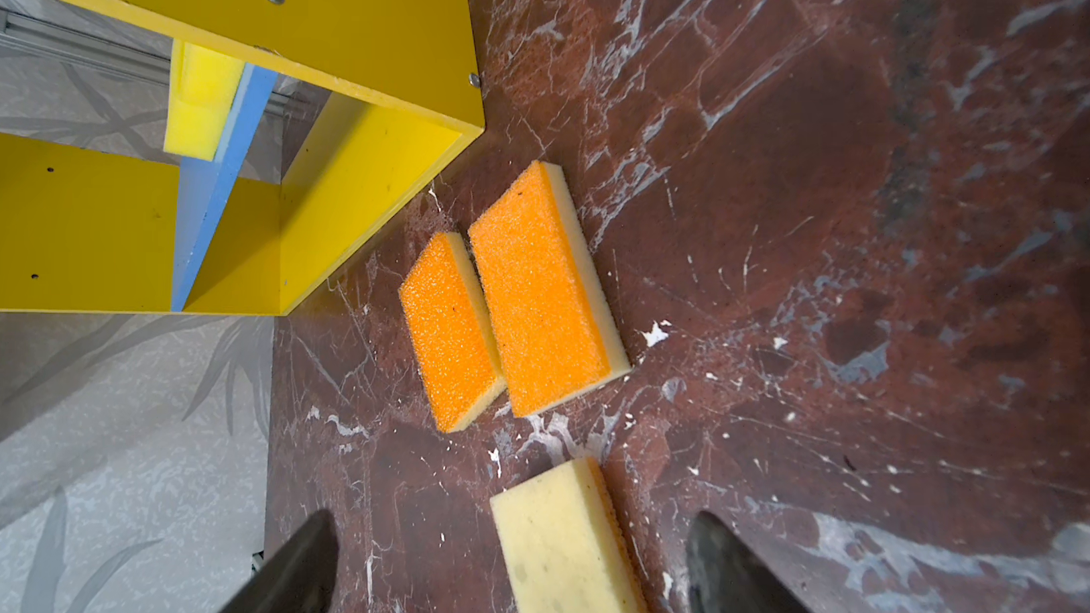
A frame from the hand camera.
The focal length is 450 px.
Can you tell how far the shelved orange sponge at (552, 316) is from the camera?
Depth: 232 millimetres.
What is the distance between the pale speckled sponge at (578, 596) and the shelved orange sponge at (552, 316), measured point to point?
Approximately 119 millimetres.
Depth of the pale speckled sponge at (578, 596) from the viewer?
Somewhere near 204 millimetres.
